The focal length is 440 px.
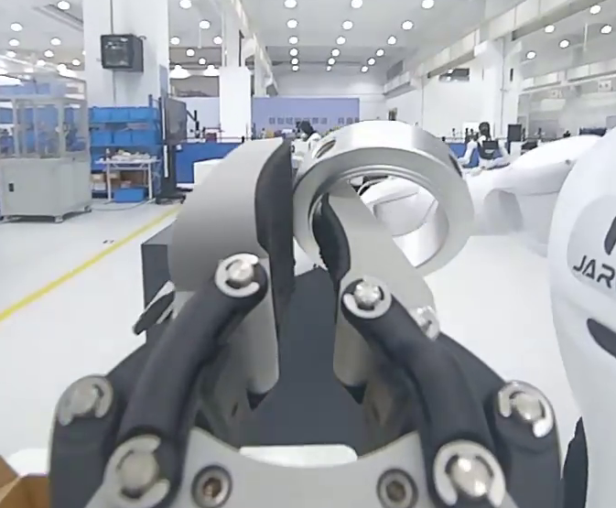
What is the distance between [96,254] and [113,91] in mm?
2885

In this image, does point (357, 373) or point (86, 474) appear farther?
point (357, 373)

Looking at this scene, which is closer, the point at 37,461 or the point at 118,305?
the point at 37,461

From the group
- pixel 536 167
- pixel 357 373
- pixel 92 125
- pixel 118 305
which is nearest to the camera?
pixel 357 373

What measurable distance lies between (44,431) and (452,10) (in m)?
8.839

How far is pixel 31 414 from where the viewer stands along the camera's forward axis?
2.040 metres

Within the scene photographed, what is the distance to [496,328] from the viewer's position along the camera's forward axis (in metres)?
2.939

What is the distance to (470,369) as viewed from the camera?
85 mm

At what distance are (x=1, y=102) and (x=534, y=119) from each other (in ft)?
28.775

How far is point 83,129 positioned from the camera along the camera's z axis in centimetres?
627.3

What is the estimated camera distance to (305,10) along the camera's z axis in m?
7.663

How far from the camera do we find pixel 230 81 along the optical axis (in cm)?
776.3

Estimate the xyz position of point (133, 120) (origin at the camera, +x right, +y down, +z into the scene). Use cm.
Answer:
(-264.8, -199.5, 634.3)

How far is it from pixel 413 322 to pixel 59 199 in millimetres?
6967

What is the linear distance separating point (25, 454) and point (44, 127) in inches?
254.82

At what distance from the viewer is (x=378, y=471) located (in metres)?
0.068

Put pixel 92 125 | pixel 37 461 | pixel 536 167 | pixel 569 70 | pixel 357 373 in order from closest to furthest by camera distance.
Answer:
pixel 357 373 → pixel 536 167 → pixel 37 461 → pixel 92 125 → pixel 569 70

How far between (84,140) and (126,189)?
1.256m

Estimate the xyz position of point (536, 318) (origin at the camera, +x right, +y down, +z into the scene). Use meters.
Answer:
(1.570, 0.438, 3.090)

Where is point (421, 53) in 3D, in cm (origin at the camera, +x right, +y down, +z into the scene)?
(220.0, -382.8, 795.7)

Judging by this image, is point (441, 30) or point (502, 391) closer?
point (502, 391)

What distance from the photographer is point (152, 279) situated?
1366 millimetres

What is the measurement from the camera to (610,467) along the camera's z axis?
0.318m
